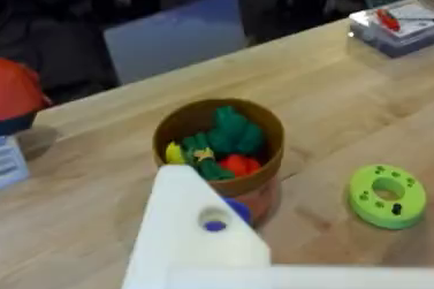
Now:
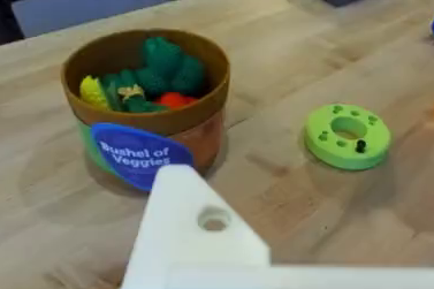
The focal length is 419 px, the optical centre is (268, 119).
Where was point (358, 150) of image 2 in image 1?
[394, 212]
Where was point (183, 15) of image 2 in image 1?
[250, 65]
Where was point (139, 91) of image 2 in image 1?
[210, 154]
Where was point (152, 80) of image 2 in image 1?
[221, 143]
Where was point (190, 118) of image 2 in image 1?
[249, 184]
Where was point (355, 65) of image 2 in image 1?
[402, 121]
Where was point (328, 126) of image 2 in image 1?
[370, 186]
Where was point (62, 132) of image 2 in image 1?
[148, 176]
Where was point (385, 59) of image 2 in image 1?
[432, 116]
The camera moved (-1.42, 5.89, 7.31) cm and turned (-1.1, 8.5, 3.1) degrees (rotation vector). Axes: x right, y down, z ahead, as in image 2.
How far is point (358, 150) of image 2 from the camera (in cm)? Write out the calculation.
Same point in image 1: (394, 212)
Lens distortion: small
Without the rotation = (394, 212) rotated by (1.1, -8.5, -3.1) degrees = (333, 196)
Shift in y = 196 - 150 = 46 px
Pixels from centre = 196 - 119 = 77 px
Depth = (focal length * move down - pixels from centre * move ahead) / shift = (419 * 5.89 - 77 * 7.31) / 46 = (2467.91 - 562.87) / 46 = 1905.04 / 46 = 41.4 cm
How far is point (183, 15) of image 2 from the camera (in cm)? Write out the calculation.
Same point in image 1: (250, 65)
Lens distortion: small
Without the rotation = (250, 65) rotated by (1.1, -8.5, -3.1) degrees = (184, 59)
Shift in y = 59 - 15 = 44 px
Pixels from centre = 59 - 119 = -60 px
Depth = (focal length * move down - pixels from centre * move ahead) / shift = (419 * 5.89 - (-60) * 7.31) / 44 = (2467.91 - (-438.6)) / 44 = 2906.51 / 44 = 66.1 cm
